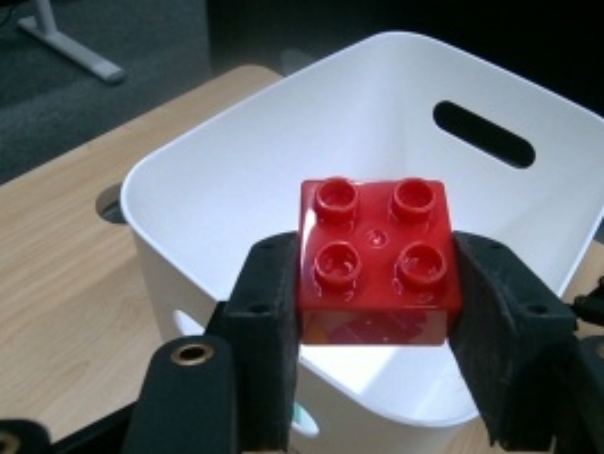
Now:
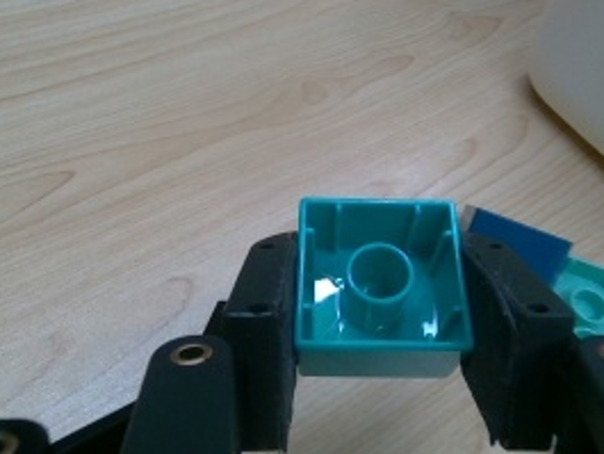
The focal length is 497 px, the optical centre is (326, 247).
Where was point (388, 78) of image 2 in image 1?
[66, 393]
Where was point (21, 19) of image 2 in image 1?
out of view
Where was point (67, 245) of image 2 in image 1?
out of view
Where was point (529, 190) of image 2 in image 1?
out of view
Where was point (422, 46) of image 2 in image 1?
[96, 347]
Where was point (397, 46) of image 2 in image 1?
[75, 355]
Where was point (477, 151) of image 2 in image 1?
hidden
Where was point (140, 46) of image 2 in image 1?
out of view
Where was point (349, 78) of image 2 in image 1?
[32, 405]
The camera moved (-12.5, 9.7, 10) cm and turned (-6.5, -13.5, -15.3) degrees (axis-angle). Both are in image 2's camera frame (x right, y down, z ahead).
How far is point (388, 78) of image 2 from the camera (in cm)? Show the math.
Same point in image 1: (66, 393)
Lens distortion: small
With the camera's turn undone = (66, 393) rotated by (6.5, 13.5, 15.3) degrees = (185, 273)
Parallax in x = 185 − 388 = -203 px
Pixels from centre = 185 − 326 = -141 px
Depth = (focal length × move right − pixels from centre × move ahead) / parallax = (497 × (-12.5) − (-141) × 10) / (-203) = (-6212.5 − (-1410)) / (-203) = -4802.5 / (-203) = 23.7 cm
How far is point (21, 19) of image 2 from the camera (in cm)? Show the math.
Same point in image 1: out of view, so can't triangulate
Estimated depth ≈ 22.6 cm
